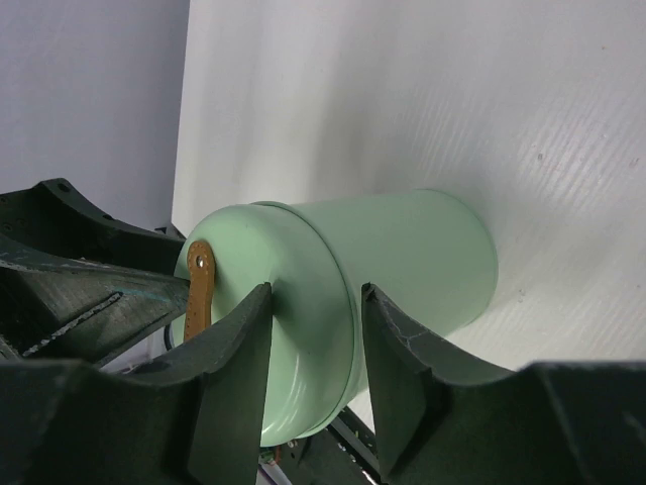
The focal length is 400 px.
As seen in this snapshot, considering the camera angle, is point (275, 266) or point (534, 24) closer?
point (275, 266)

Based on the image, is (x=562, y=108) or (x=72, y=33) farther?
(x=72, y=33)

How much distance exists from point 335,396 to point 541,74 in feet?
0.661

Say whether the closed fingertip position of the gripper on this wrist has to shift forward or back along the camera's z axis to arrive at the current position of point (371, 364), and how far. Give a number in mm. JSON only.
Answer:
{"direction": "back", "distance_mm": 35}

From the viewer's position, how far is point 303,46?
0.339 m

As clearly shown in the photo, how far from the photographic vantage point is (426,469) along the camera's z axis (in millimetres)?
67

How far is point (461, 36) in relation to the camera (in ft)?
0.795

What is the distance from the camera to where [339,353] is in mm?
148

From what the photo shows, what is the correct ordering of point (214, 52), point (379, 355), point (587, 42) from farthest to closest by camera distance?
point (214, 52) > point (587, 42) > point (379, 355)

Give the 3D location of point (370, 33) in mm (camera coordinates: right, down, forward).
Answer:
(35, -155, 289)

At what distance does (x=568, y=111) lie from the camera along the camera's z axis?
20.9cm

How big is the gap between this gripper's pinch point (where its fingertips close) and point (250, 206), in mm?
46

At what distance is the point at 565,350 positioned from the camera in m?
0.228

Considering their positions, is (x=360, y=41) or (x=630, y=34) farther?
(x=360, y=41)

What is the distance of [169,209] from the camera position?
64.1 cm

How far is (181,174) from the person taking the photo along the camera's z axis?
0.540 meters

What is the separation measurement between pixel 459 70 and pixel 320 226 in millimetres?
159

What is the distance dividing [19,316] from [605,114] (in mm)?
296

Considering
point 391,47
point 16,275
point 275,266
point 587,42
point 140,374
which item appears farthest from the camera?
point 391,47

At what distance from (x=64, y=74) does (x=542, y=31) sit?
0.498m

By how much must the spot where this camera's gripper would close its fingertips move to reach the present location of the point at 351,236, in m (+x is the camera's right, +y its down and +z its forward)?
(0.014, -0.020, 0.018)

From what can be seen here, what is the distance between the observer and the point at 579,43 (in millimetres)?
201

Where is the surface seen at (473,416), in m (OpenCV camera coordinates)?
(0.018, 0.021, 0.048)

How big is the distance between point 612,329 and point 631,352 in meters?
0.013

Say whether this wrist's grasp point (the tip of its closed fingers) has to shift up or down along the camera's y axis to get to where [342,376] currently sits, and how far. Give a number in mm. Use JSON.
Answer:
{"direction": "down", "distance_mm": 34}

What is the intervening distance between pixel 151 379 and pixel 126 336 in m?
0.137

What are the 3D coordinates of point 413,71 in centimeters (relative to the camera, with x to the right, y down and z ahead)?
(6.2, -11.8, 26.9)
